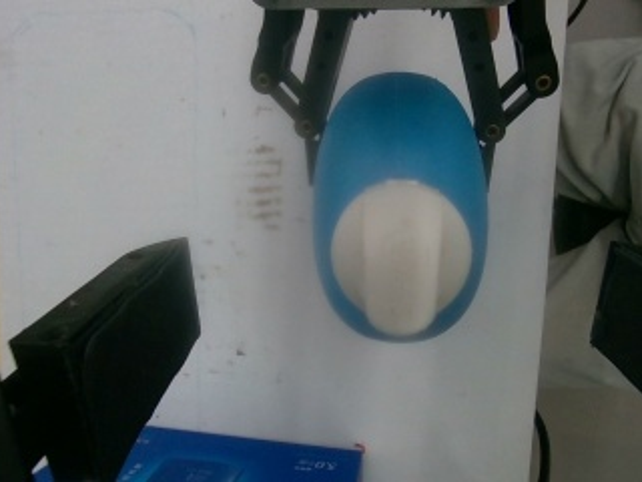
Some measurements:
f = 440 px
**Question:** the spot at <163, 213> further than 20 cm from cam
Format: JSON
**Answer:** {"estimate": true}

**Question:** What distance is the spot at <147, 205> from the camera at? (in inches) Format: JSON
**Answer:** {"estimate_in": 15.7}

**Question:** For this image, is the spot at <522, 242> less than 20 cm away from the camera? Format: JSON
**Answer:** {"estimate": false}

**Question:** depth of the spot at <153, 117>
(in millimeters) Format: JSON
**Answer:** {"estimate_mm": 390}

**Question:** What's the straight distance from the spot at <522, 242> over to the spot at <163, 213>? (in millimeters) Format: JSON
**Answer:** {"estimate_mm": 308}

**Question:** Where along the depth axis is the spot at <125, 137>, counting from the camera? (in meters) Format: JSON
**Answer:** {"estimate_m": 0.397}

